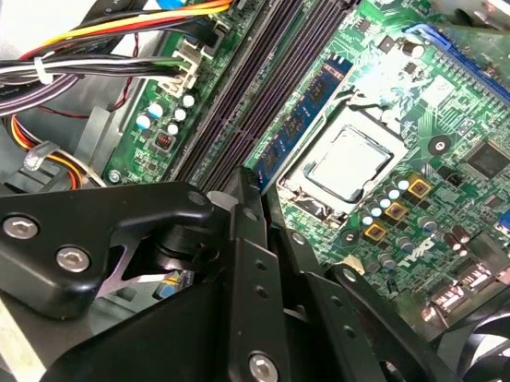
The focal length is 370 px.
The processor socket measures 6.6 cm across.
